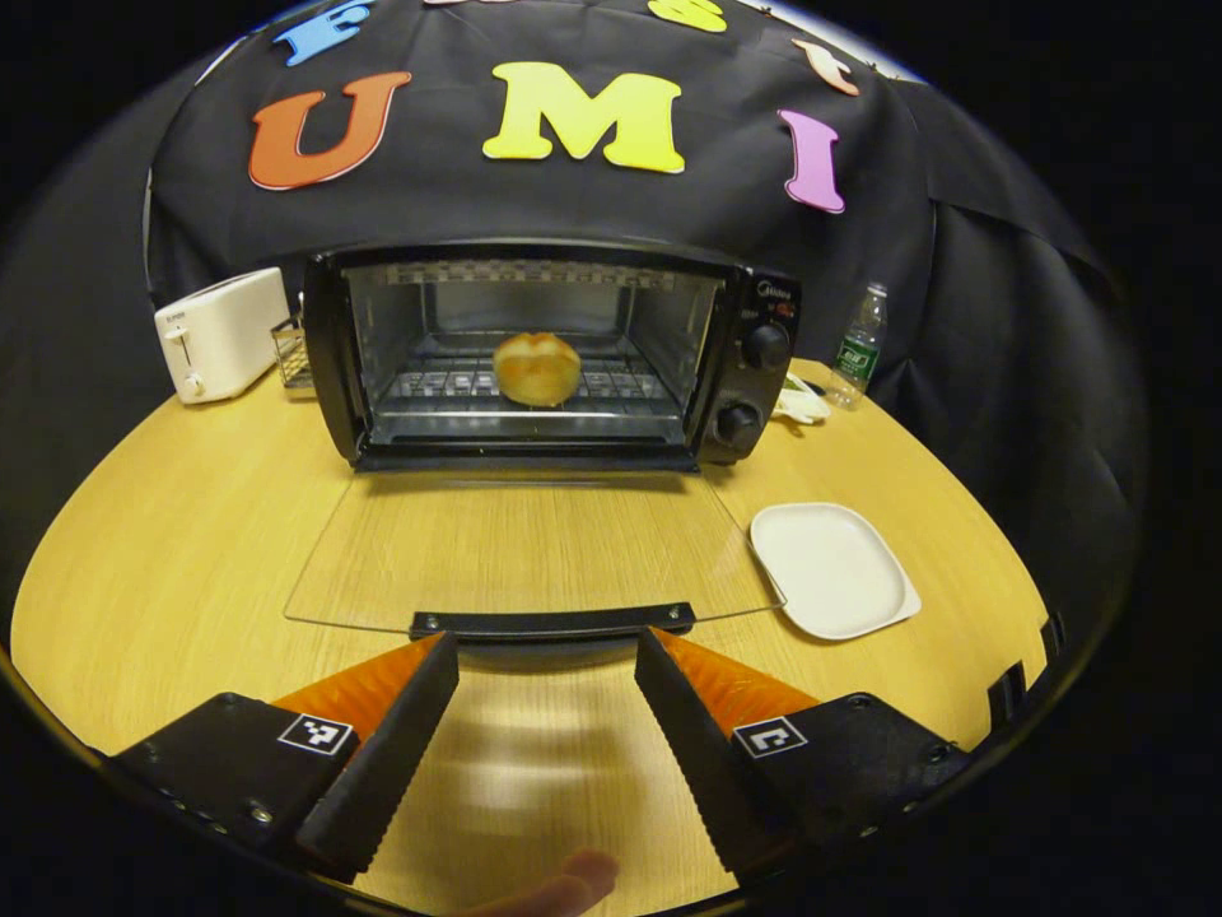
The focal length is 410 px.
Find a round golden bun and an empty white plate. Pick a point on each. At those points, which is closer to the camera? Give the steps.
Round golden bun: pixel (536, 368), depth ≈ 28.4 cm
Empty white plate: pixel (833, 585), depth ≈ 23.1 cm
Depths: 23.1 < 28.4
Answer: empty white plate
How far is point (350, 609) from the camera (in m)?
0.208
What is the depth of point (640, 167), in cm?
47.1
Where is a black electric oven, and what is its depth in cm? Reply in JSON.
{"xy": [765, 369], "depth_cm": 25.1}
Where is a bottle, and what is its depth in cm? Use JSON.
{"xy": [859, 345], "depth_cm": 39.6}
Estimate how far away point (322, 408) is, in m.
0.256
